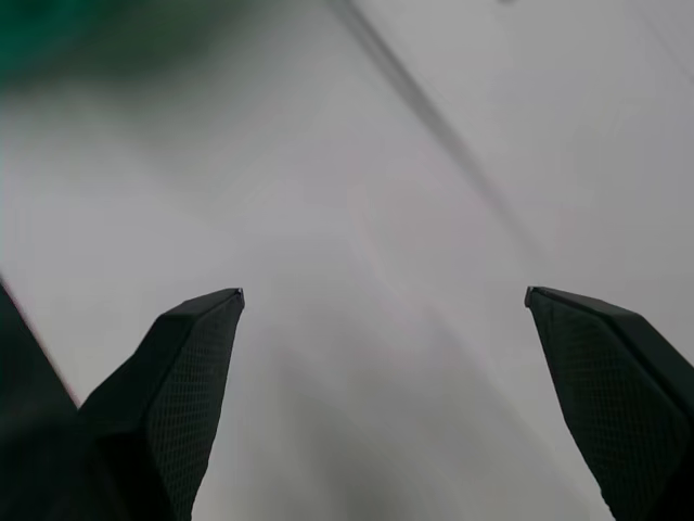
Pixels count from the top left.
The distance from the camera to pixel 667,354 is 6.5 cm.
The z-distance from the camera to pixel 601,431 is 7.4 cm.
The photo places pixel 180,419 at a depth of 6.6 cm.
From the lens, pixel 660,407 is about 6.0 cm away.
In camera coordinates, pixel 622,410 has a depth of 6.8 cm.
